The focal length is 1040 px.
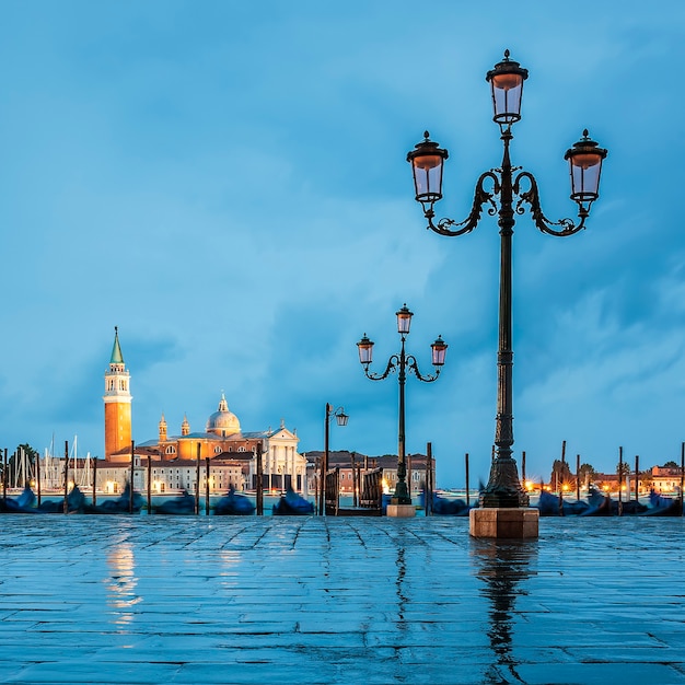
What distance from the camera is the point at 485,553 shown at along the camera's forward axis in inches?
369

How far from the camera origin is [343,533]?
13.5 m

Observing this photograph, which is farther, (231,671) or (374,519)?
(374,519)

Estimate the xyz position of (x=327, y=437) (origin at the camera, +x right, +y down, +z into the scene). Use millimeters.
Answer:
(-602, 3856, 42281)

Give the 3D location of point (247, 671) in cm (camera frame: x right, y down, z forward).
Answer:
(-34, 117, 369)

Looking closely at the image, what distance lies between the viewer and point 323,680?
354 centimetres

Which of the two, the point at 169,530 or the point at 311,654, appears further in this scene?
the point at 169,530

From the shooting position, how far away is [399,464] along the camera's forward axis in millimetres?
23062

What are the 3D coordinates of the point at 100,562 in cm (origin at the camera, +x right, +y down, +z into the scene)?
(-191, 173, 816)

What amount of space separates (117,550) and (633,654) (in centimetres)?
654

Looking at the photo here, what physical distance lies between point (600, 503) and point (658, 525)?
19962mm

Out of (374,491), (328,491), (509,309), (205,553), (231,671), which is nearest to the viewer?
(231,671)

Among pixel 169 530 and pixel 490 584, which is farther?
pixel 169 530

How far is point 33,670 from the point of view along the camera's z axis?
3.67 metres

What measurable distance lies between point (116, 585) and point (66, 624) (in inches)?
64.0

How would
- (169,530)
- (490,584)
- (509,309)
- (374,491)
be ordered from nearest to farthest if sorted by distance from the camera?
(490,584) → (509,309) → (169,530) → (374,491)

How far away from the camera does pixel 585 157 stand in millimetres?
11703

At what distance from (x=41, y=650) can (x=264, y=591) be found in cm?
219

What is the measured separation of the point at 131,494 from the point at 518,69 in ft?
95.4

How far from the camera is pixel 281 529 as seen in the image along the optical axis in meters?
14.8

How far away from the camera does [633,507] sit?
41406 mm

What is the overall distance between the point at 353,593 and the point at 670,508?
29.3 meters

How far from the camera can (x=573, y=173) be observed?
38.8ft
